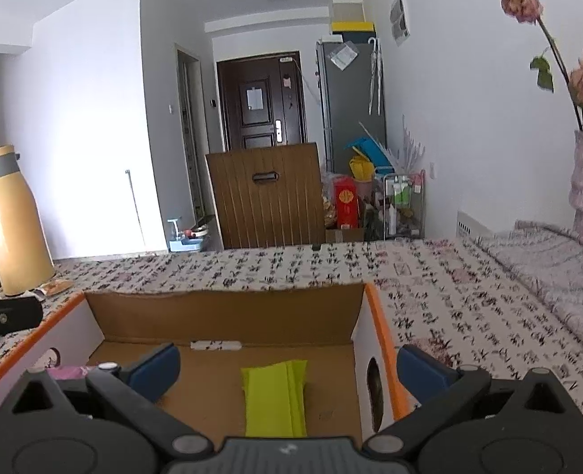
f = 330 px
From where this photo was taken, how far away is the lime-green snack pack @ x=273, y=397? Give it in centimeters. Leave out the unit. 20.8
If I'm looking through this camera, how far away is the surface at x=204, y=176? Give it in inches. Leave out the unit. 151.6
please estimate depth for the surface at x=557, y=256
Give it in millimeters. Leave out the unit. 438
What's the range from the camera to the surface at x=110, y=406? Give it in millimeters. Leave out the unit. 62
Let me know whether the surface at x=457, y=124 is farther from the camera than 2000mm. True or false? false
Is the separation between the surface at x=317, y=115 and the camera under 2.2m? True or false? false
